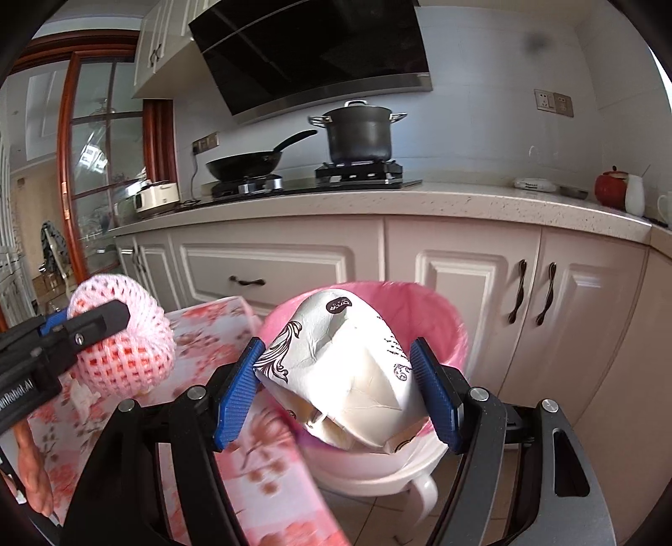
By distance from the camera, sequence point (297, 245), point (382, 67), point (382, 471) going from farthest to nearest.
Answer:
point (382, 67) > point (297, 245) > point (382, 471)

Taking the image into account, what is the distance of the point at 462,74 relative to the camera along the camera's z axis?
0.661 meters

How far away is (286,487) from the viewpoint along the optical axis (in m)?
0.169

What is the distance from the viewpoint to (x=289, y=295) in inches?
24.61

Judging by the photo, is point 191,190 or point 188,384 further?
point 191,190

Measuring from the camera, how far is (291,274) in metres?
0.597

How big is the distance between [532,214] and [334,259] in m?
0.389

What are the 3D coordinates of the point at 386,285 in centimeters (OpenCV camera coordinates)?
(7.3, 1.2, 38.6)

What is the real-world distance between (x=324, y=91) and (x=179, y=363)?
99.9 centimetres

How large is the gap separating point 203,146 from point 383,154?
1210 mm

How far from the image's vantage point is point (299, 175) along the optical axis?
3.620 ft

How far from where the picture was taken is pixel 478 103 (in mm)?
690

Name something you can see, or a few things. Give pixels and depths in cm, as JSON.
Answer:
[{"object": "crumpled white paper bag", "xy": [344, 374], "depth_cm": 9.3}, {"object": "bin", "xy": [453, 332], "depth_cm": 26.8}]

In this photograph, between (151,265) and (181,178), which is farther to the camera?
(181,178)

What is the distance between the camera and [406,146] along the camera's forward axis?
0.877 m

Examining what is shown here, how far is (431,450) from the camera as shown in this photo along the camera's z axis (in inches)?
12.22

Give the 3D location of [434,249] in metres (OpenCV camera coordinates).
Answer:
(0.174, -0.051, 0.440)

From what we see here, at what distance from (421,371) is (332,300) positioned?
0.168ft
